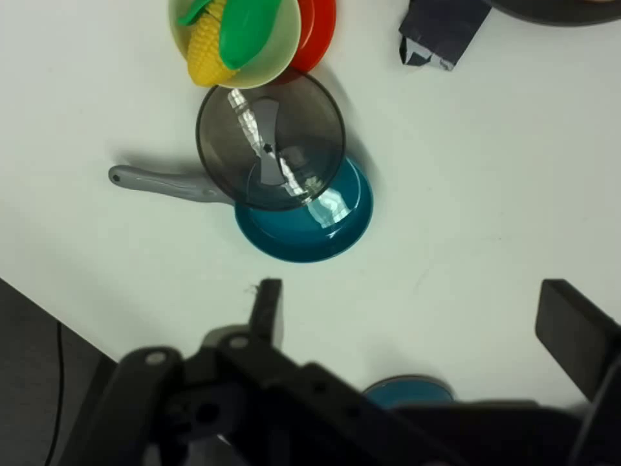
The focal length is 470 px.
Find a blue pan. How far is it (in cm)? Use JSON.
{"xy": [303, 242], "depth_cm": 44.3}
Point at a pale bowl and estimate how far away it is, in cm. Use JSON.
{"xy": [290, 39], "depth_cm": 30.2}
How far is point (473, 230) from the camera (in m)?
0.455
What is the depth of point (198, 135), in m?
0.361
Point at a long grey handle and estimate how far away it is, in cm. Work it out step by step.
Pixel: (167, 183)
Edge pixels: (108, 177), (220, 190)
Apparent size = √((220 - 108)² + (190 - 177)²) = 113 px
Physical size ≈ 8.9 cm
Depth = focal length × physical size / apparent size = 470 × 8.9 / 113 = 37.0 cm
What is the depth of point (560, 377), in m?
0.600
